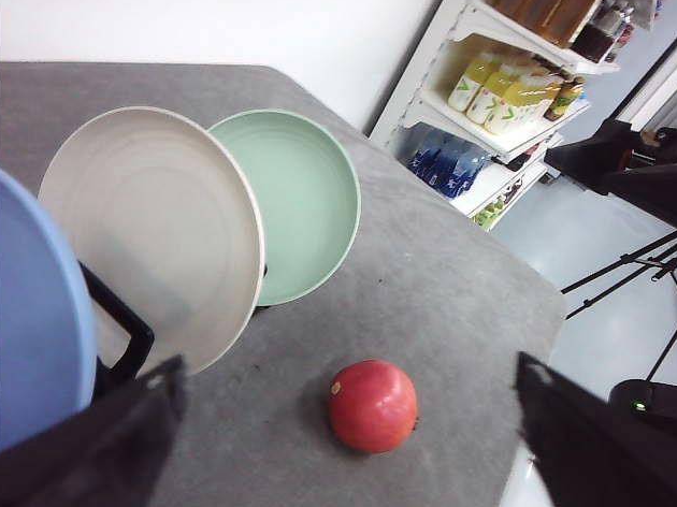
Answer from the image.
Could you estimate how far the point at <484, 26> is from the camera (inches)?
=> about 57.2 in
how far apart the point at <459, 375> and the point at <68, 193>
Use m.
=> about 0.460 m
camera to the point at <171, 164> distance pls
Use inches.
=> about 15.1 in
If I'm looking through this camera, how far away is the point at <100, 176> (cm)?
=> about 40.4 cm
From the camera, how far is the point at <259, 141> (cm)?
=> about 52.9 cm
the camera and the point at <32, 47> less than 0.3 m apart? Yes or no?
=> no
